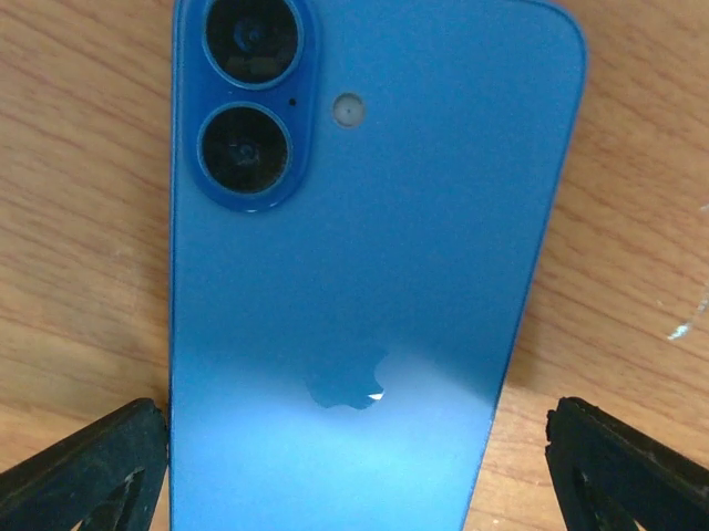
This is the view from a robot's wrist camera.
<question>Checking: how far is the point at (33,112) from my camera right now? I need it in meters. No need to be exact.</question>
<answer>approximately 0.08 meters</answer>
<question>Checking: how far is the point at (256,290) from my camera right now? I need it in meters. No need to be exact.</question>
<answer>approximately 0.08 meters</answer>
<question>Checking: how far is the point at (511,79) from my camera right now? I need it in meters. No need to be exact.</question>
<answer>approximately 0.07 meters</answer>
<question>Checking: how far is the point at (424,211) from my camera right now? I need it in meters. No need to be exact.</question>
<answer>approximately 0.08 meters</answer>
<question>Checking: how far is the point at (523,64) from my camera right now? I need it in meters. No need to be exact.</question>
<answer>approximately 0.07 meters</answer>
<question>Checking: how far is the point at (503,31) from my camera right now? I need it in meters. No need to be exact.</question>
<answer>approximately 0.07 meters</answer>
